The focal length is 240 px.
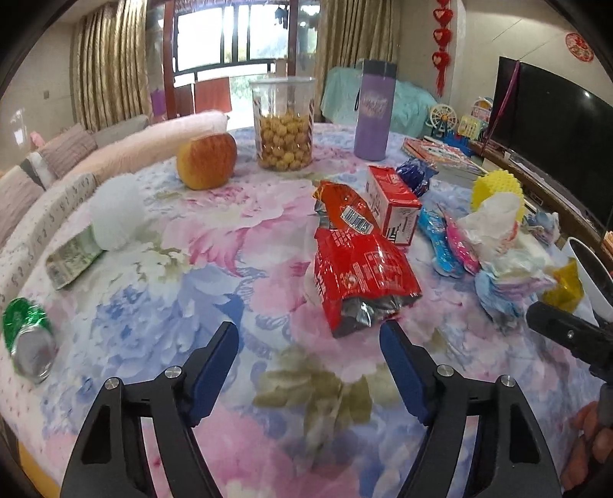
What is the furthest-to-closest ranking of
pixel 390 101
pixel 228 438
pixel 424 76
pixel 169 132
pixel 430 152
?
pixel 424 76, pixel 169 132, pixel 430 152, pixel 390 101, pixel 228 438

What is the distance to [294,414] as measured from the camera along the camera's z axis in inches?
4.47

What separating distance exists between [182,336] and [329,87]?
7.933ft

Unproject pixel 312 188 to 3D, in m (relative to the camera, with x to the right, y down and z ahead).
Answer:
(0.003, -0.093, 0.288)

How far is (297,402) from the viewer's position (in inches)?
4.70

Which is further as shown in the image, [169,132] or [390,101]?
[169,132]

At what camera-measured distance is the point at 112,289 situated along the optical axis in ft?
0.536

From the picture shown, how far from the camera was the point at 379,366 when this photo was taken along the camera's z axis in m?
0.137

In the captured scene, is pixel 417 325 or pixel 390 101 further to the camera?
pixel 390 101

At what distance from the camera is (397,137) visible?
0.539 meters

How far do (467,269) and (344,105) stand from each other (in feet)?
6.650

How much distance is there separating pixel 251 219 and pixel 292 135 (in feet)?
0.504

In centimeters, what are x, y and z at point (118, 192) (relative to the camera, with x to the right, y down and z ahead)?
(-21.4, -7.8, 19.0)

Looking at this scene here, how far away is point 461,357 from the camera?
138 millimetres

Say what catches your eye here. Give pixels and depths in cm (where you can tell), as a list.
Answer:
- red-and-white carton [393,205]: 18.0 cm
- purple tumbler [374,111]: 32.2 cm
- floral cloth [161,307]: 15.8 cm
- red snack bag [364,276]: 13.9 cm
- white fluffy ball [117,215]: 19.0 cm
- green can [29,341]

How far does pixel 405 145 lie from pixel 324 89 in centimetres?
203.8

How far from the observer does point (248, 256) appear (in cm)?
20.2

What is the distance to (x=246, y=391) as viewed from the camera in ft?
0.400
